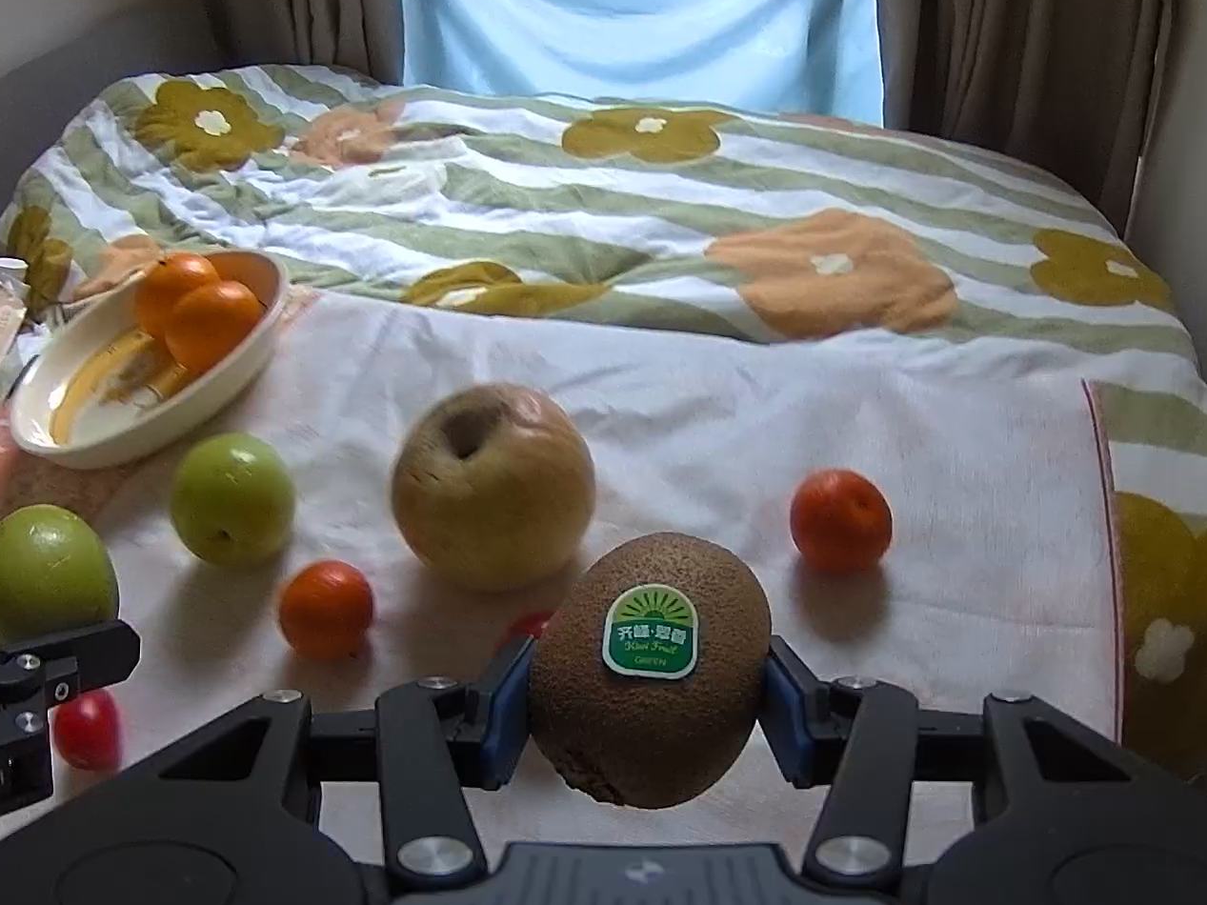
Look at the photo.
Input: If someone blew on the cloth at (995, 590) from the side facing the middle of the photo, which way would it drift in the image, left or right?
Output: Right.
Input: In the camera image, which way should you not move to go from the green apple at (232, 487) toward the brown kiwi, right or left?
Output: Left.
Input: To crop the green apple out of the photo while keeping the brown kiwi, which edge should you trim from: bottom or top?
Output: Top.
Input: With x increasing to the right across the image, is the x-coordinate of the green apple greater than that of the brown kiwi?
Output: No.
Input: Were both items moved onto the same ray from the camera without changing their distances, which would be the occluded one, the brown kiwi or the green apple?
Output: The green apple.
